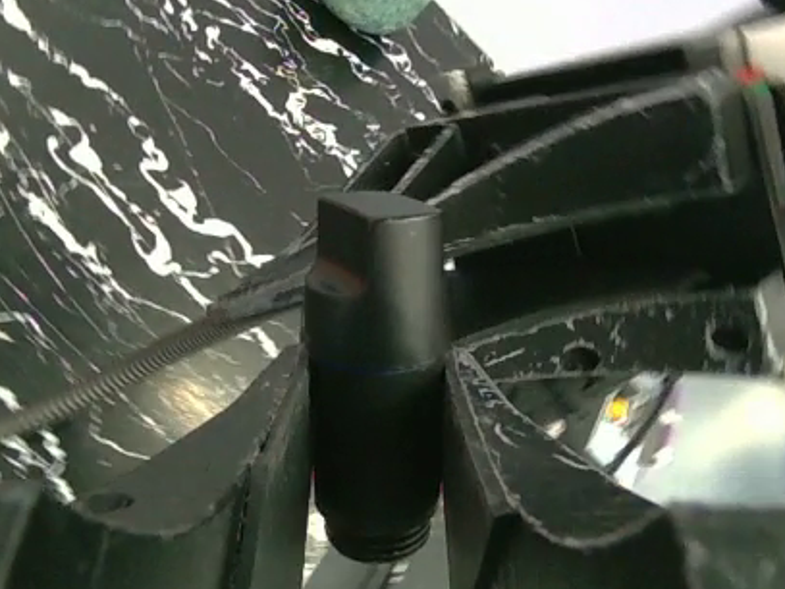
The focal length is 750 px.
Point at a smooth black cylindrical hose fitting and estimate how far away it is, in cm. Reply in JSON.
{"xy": [375, 282], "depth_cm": 11.8}
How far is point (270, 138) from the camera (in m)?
0.53
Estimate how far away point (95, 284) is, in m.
0.41
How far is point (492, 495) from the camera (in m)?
0.08
